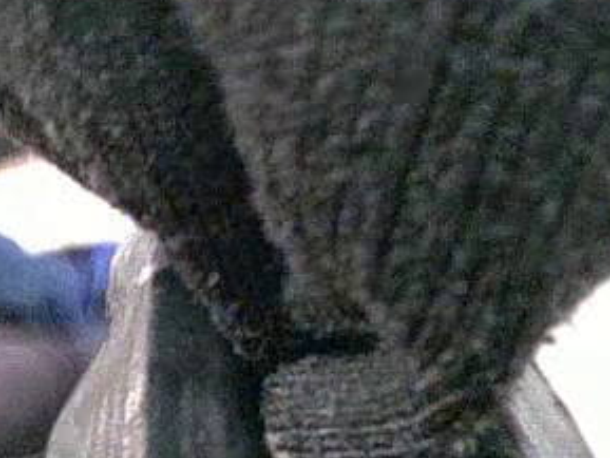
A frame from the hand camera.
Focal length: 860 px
How far off is the spot at (207, 226) from whoever took this picture?
Answer: around 5.9 cm
Let me know the depth of the spot at (237, 317).
Answer: around 6.1 cm
Any idea how far the spot at (237, 317) is from the spot at (207, 226)?
Answer: around 0.7 cm
I need to know if the spot at (292, 450) is closer than 10 cm to the camera.
Answer: yep
Camera-to-spot at (199, 442) range?
Answer: around 5.7 cm
What is the distance between the spot at (235, 357) and the spot at (199, 442), measured point to point?
Answer: around 0.8 cm
What's the distance to the spot at (235, 357) from the camera position?
Answer: around 6.3 cm
distance from camera to the spot at (309, 283)?
Answer: around 5.7 cm
